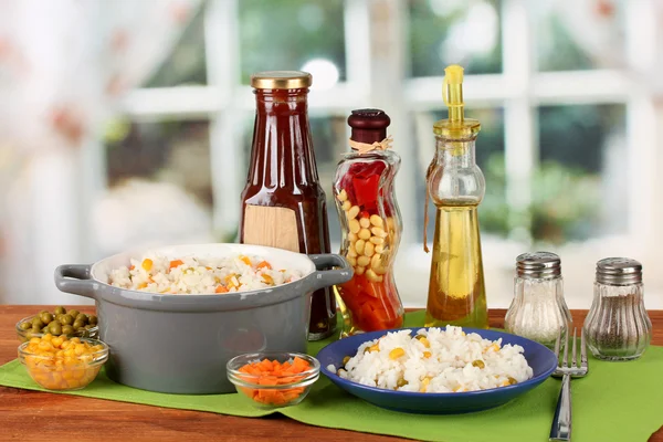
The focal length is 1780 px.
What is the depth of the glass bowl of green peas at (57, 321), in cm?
167.7
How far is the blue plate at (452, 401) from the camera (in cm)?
148.6
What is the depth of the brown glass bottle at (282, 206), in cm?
173.0
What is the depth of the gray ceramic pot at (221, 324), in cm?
156.3
